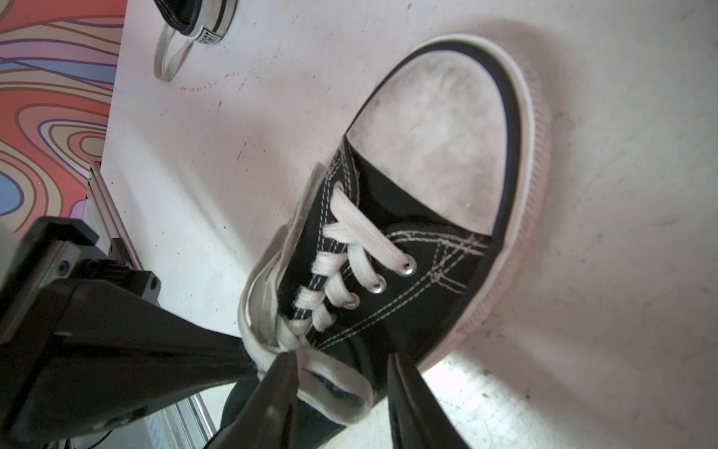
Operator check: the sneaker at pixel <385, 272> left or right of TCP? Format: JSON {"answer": "right"}
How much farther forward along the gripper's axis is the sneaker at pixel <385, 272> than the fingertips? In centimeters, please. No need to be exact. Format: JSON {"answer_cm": 2}
